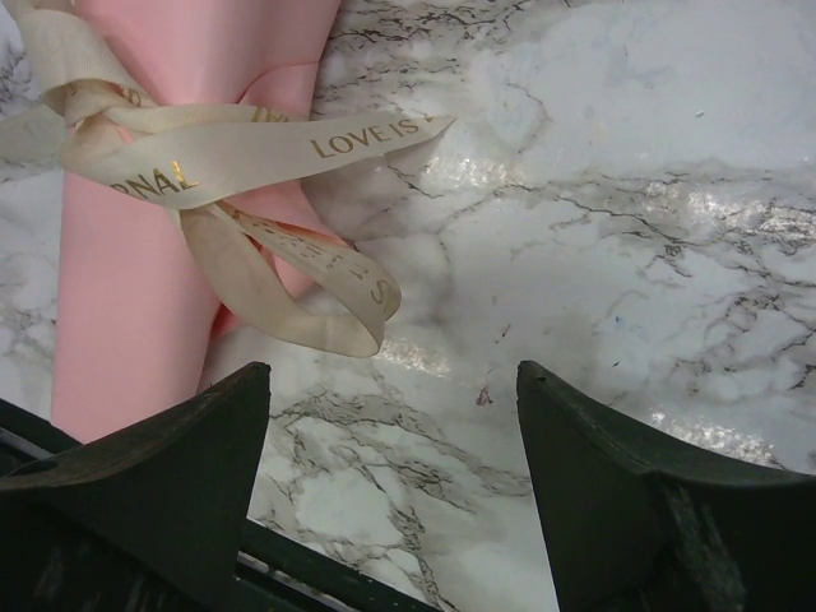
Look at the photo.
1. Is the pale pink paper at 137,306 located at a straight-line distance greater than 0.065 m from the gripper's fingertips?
Yes.
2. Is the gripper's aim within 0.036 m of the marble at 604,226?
No.
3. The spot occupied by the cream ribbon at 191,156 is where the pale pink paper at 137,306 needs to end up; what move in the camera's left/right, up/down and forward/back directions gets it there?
0.043 m right, 0.048 m up, 0.047 m back.
